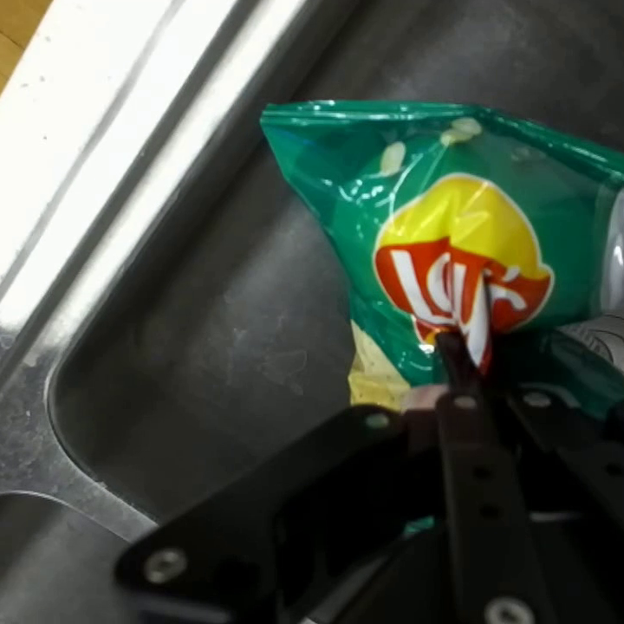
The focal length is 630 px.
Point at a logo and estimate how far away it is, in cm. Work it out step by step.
Location: (462, 271)
Edges: (413, 200), (512, 329)
Apparent size = √((512 − 413)² + (329 − 200)²) = 163 px
Actual size ≈ 3.8 cm
Distance = focal length × actual size ÷ apparent size = 630 × 3.8 ÷ 163 = 14.7 cm
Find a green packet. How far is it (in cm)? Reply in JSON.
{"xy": [504, 228], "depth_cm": 13.9}
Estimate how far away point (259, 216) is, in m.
0.403
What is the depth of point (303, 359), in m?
0.444
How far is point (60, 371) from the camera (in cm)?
32.0
